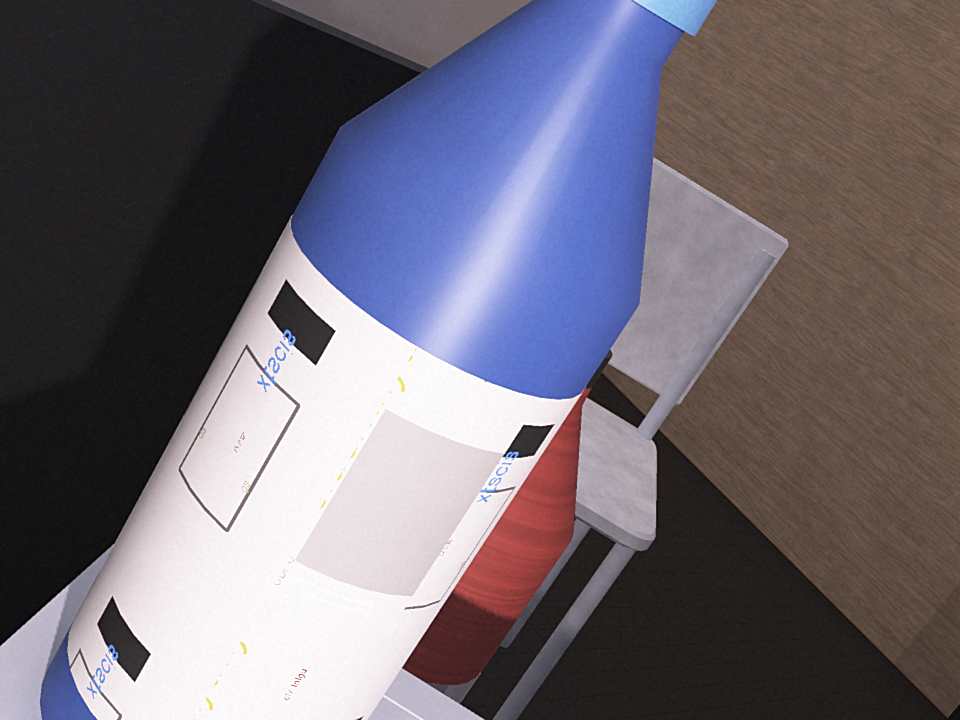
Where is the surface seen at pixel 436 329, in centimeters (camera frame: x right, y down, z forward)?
(-0.8, -0.5, 22.1)

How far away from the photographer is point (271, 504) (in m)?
0.235

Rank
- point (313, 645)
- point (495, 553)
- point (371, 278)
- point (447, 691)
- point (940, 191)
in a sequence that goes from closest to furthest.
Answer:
point (371, 278) < point (313, 645) < point (495, 553) < point (447, 691) < point (940, 191)

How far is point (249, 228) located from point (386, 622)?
0.434 m

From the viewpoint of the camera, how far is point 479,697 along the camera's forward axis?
205.6 cm

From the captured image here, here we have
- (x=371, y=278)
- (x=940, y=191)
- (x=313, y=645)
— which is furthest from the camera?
(x=940, y=191)

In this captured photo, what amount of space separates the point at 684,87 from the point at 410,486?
12.742 ft

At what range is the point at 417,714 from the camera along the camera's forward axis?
342 millimetres

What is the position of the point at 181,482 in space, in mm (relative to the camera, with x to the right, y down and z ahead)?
(-58, 24, 247)

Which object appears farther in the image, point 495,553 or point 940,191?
point 940,191

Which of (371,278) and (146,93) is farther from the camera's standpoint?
(146,93)

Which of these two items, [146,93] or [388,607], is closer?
[388,607]

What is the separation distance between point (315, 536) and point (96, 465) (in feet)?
1.608

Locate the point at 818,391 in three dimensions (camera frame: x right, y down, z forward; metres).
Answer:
(0.913, 0.085, 3.449)

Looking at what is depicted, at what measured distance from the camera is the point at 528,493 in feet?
1.721

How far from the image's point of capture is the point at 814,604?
3233 mm

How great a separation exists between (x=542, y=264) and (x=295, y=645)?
0.288ft

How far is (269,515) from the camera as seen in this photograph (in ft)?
0.772

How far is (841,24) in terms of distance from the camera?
359.8 centimetres

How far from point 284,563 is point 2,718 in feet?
0.255

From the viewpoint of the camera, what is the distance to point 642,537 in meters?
1.731

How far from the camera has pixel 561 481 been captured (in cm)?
53.5

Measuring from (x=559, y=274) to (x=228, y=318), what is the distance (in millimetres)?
485
